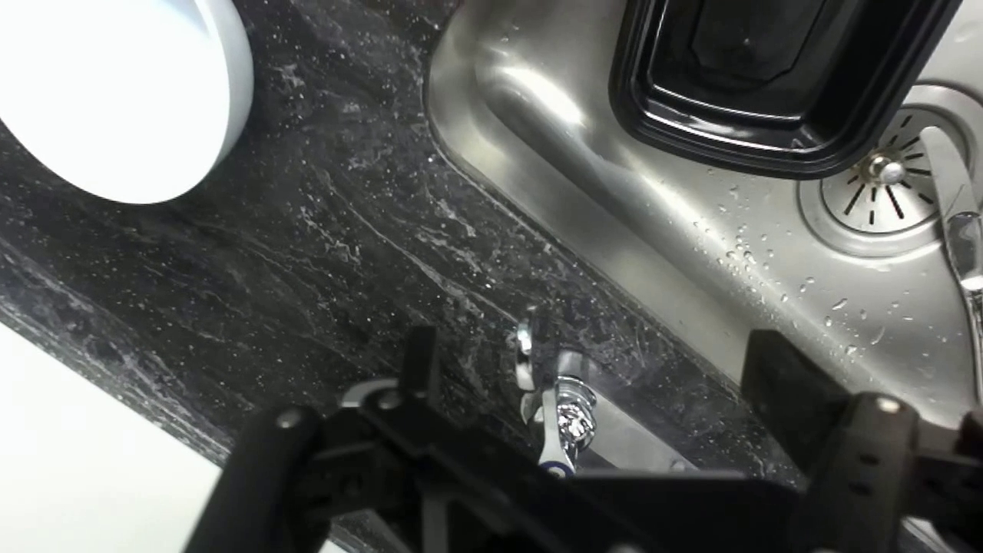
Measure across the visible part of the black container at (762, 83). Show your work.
Real span ≈ 15.3 cm
Edges: (610, 89), (908, 89)
Span in pixels = 908 - 610 = 298 px
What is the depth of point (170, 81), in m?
0.215
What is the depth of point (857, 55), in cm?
31.9
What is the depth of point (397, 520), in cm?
11.1
